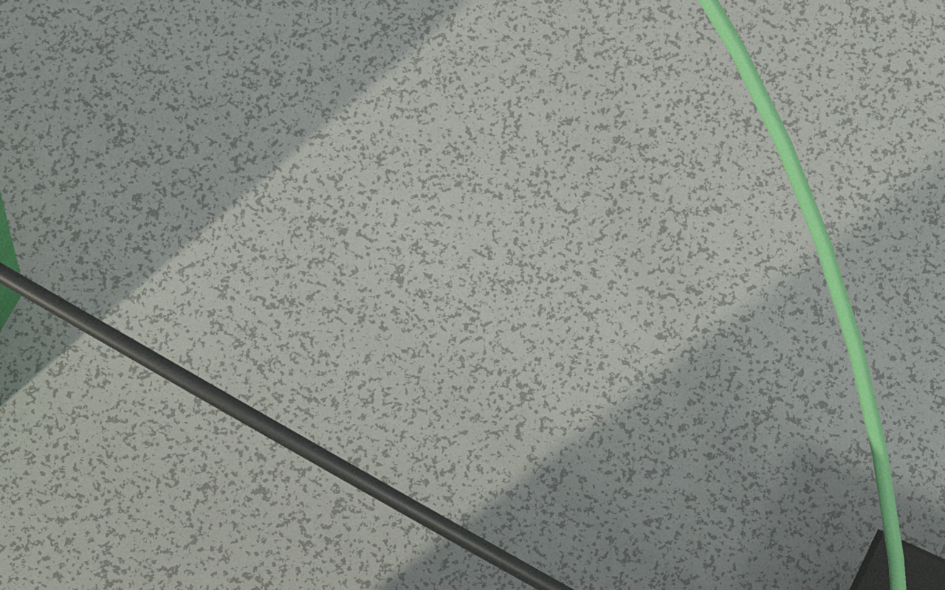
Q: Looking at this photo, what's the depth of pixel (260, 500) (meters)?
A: 1.035
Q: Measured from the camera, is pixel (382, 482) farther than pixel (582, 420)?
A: No
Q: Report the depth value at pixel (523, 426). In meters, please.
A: 1.045
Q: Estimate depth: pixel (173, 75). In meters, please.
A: 1.089
